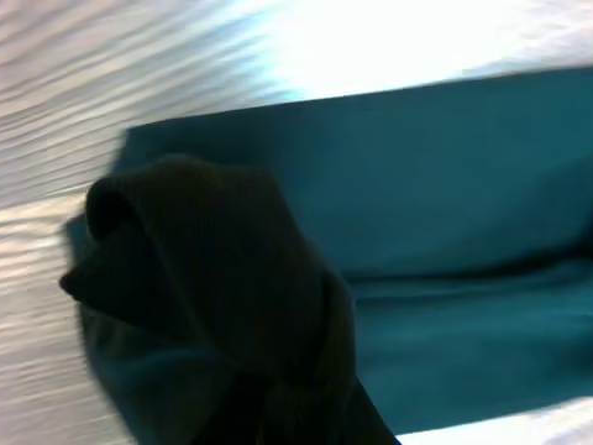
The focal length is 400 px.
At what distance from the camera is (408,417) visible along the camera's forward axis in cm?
20.8

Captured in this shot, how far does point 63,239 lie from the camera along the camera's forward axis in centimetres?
19.7

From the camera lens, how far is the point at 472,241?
0.197 metres

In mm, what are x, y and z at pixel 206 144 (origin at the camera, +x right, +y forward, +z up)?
(-42, 189, 37)

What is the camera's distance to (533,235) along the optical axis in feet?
0.647

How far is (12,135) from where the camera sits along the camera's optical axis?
0.186 m

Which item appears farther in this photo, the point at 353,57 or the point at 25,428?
the point at 25,428

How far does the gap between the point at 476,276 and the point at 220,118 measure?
0.485ft

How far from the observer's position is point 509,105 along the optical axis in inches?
7.28

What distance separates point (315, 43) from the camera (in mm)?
182

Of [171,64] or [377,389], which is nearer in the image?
[171,64]

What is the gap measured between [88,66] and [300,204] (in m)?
0.114

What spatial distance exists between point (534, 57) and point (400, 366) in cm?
16.3

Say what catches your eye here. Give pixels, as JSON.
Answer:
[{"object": "black fabric", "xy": [218, 284]}]

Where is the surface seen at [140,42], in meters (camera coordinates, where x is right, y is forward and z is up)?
(-0.070, 0.180, 0.080)

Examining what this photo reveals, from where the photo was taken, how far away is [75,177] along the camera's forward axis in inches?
7.53

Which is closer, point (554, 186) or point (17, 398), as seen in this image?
point (554, 186)

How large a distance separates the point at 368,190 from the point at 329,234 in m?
0.028
